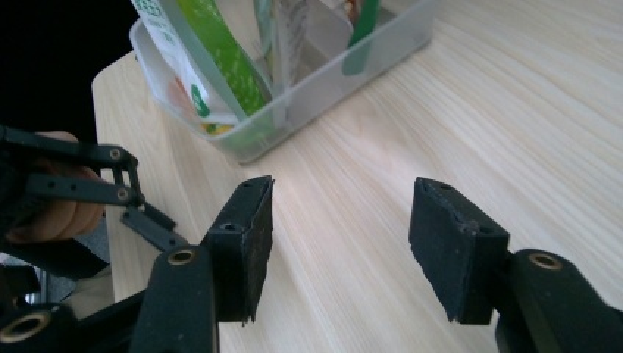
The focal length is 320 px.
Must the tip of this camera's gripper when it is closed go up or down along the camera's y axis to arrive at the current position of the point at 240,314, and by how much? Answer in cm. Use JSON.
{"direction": "down", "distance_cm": 2.4}

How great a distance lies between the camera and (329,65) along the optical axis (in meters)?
0.236

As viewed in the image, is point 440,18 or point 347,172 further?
point 440,18

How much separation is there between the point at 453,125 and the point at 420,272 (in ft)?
0.370

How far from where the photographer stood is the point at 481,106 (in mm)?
237

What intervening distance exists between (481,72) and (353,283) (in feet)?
0.630

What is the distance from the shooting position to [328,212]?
0.768 feet

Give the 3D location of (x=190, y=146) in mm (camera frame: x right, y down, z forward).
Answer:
(-119, -31, 317)

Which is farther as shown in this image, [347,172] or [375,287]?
[347,172]

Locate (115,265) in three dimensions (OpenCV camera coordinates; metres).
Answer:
(-0.166, 0.075, 0.270)

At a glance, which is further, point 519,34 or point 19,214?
point 519,34

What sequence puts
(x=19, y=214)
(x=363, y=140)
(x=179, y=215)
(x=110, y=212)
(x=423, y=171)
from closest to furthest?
1. (x=19, y=214)
2. (x=423, y=171)
3. (x=363, y=140)
4. (x=179, y=215)
5. (x=110, y=212)

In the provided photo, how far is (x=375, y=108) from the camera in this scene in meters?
0.268

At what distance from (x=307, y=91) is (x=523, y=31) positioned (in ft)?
0.608

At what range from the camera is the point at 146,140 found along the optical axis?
0.344 m

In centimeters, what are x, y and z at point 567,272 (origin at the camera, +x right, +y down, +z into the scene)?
(5.0, 1.9, 6.2)

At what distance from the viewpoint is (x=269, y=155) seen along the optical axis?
0.280 m

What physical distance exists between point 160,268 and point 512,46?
11.78 inches

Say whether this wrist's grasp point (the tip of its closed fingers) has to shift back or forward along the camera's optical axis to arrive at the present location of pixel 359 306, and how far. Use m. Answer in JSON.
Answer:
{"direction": "forward", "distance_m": 0.083}

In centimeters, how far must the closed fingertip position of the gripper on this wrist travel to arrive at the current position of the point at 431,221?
3.4

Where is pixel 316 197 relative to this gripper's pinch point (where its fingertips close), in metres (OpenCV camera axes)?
(-0.004, 0.007, 0.131)

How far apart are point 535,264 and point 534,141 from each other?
0.606 feet

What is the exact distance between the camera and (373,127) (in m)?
0.259

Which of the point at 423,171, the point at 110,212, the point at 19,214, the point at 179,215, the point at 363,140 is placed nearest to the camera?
the point at 19,214

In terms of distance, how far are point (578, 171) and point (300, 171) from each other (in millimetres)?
184

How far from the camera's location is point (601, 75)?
219mm

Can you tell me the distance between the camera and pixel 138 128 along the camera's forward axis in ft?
1.174
